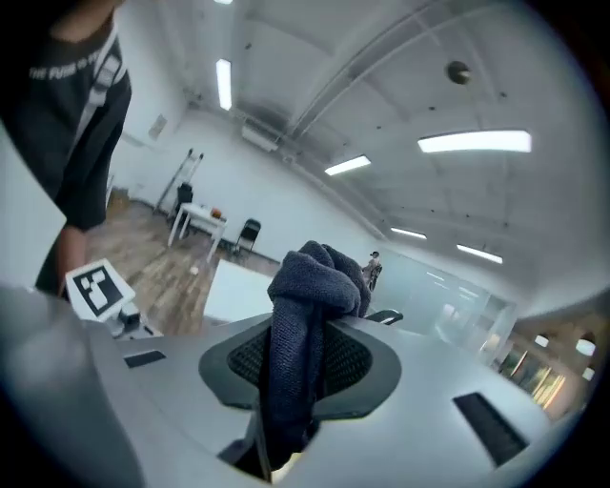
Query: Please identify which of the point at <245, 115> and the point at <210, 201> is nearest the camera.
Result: the point at <245, 115>
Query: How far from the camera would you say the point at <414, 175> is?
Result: 2.79 meters
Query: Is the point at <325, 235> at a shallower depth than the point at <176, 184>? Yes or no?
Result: no
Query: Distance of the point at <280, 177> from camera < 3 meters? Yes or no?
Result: no
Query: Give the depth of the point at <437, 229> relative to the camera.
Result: 3.97 meters
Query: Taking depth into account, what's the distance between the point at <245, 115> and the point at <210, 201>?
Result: 2.35 meters
